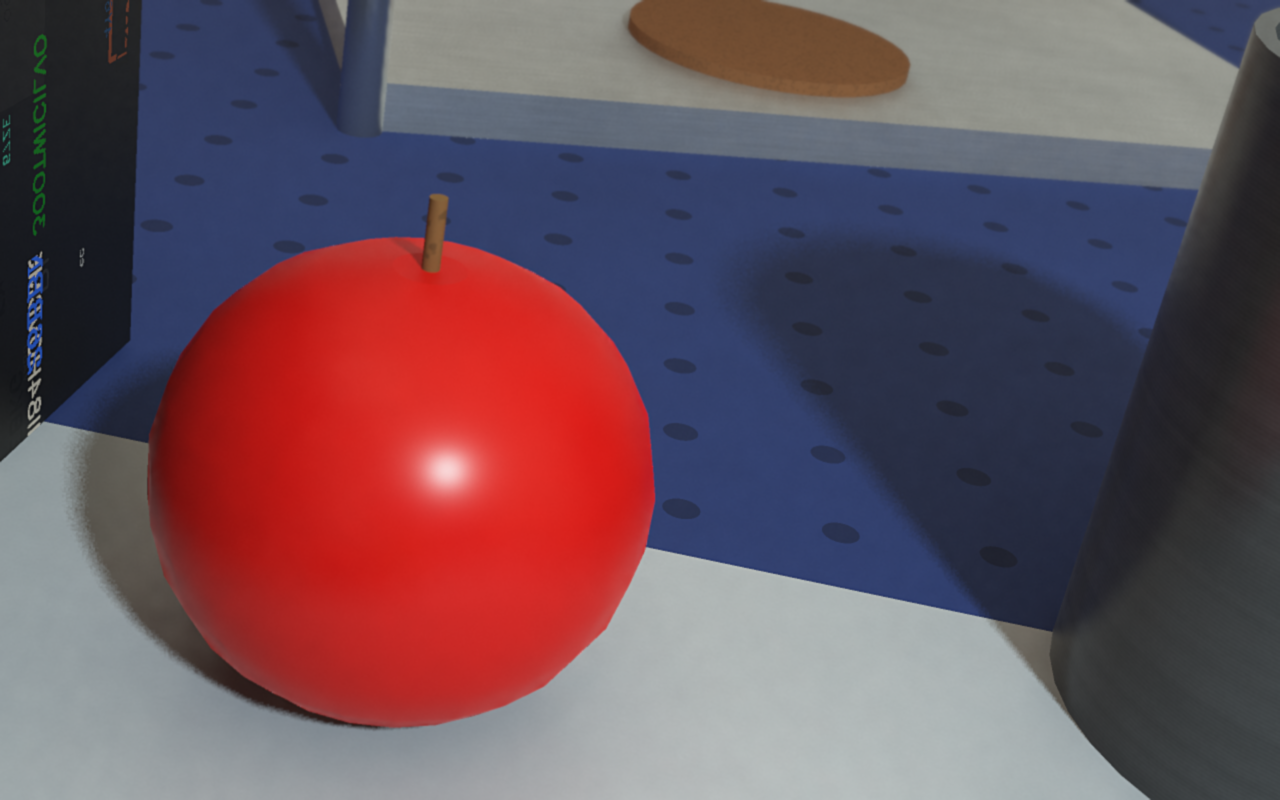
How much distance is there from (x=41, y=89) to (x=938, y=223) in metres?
0.266

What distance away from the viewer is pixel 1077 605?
28.1 cm

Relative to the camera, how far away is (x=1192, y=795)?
0.257 metres

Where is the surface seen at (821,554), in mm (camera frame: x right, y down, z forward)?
(32, 28, 311)

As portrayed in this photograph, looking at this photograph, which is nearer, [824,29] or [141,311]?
[141,311]

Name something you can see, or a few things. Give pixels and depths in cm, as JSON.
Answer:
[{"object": "coaster", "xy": [770, 46], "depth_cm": 54.1}]

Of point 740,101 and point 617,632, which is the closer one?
point 617,632

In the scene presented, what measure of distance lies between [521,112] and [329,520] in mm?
279

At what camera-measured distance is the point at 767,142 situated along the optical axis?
497 mm

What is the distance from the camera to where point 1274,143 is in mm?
234

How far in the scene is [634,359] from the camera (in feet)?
1.209

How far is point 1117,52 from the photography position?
62.7 centimetres

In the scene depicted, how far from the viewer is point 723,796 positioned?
0.810 ft

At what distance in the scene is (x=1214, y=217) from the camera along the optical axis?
0.248 m

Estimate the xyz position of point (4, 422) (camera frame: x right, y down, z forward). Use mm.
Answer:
(-105, 4, 289)

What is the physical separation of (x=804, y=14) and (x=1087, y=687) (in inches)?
14.02

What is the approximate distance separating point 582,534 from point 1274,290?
9.8 cm

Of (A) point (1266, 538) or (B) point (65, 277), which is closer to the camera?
(A) point (1266, 538)
